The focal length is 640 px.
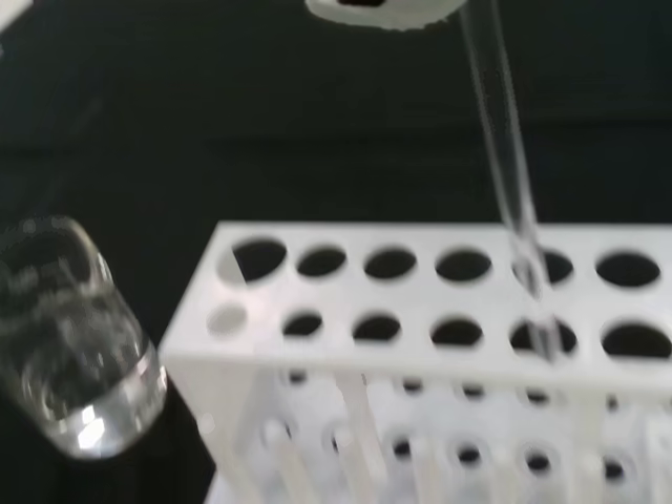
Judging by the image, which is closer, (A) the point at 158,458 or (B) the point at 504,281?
(B) the point at 504,281

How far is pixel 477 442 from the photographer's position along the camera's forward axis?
0.283 meters

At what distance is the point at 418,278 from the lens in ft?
0.800

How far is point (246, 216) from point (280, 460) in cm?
22.2

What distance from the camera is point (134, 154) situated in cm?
51.4

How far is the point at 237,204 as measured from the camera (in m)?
0.445

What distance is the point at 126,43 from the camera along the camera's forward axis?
2.183ft

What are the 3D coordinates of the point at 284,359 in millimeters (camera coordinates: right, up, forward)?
(-20, -38, 228)

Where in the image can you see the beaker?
(64, 335)

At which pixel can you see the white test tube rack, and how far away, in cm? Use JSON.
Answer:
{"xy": [420, 347], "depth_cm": 22.1}

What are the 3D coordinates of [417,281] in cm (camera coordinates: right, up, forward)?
(3.0, -1.1, 24.3)

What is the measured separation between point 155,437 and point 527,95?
34.2cm

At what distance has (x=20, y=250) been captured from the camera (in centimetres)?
30.6

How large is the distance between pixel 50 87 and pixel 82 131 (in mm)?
109

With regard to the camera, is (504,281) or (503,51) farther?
(503,51)

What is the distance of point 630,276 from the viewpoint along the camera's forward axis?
1.044 feet

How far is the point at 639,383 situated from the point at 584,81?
32.9 cm

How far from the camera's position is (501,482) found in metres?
0.225

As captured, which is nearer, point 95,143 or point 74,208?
point 74,208
